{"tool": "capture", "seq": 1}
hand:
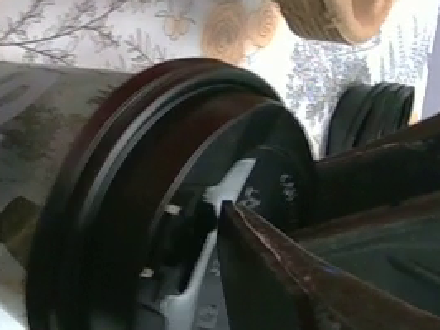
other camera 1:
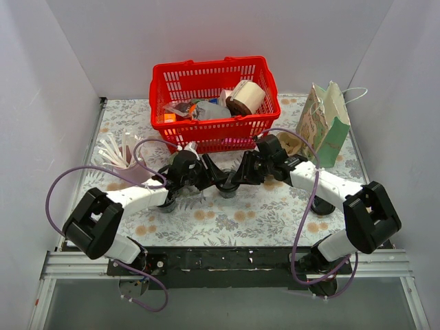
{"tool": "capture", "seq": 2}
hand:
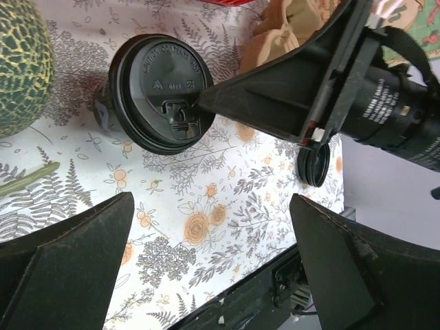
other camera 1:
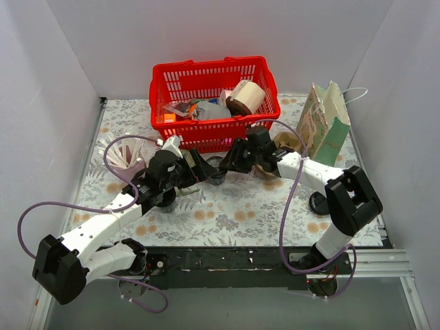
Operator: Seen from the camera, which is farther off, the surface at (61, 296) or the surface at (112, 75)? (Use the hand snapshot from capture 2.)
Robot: surface at (112, 75)
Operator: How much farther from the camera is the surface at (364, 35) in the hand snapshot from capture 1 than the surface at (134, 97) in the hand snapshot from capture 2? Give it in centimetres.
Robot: 12.3
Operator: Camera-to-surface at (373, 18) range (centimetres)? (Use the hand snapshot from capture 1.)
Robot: 30.7
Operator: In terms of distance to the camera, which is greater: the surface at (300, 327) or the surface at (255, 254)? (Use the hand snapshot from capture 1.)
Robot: surface at (255, 254)
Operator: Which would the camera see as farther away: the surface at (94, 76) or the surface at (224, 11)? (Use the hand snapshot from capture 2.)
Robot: surface at (224, 11)
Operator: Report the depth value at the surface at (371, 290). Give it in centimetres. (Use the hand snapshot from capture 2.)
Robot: 7.3
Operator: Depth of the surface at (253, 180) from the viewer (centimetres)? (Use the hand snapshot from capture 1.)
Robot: 16.3
